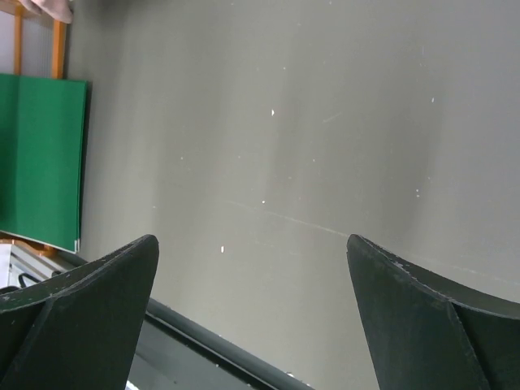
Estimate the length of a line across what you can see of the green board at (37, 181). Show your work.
Real size ≈ 31.0 cm
Edge pixels: (35, 240), (43, 79)
Size in pixels = sqrt((43 - 35)^2 + (240 - 79)^2) = 161 px
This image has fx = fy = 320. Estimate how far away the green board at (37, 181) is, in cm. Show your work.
Depth = focal length * real size / size in pixels = 320 * 31.0 / 161 = 61.6 cm
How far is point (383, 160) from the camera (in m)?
0.312
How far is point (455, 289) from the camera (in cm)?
8.6
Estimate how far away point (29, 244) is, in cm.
65.8
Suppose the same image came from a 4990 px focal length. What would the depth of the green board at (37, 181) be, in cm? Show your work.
Depth = focal length * real size / size in pixels = 4990 * 31.0 / 161 = 960.8 cm
